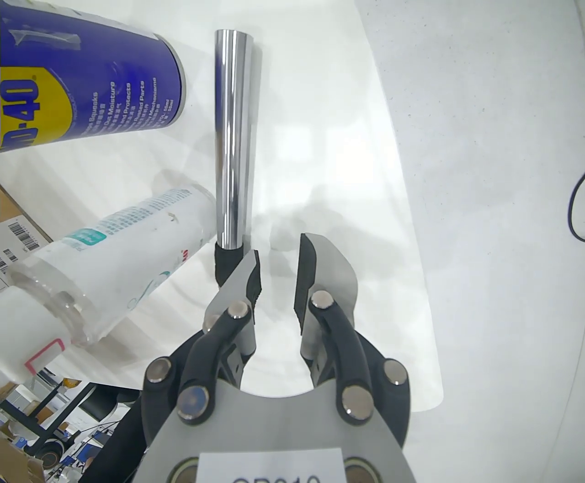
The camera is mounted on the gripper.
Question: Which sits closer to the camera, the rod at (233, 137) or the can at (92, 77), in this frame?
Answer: can

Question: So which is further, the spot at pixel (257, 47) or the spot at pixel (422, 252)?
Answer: spot at pixel (422, 252)

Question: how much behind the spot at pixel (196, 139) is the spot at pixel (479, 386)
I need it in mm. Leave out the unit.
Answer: 45

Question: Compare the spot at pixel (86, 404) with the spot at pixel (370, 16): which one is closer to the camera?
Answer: spot at pixel (370, 16)

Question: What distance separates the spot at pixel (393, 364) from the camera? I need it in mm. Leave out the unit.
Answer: 67

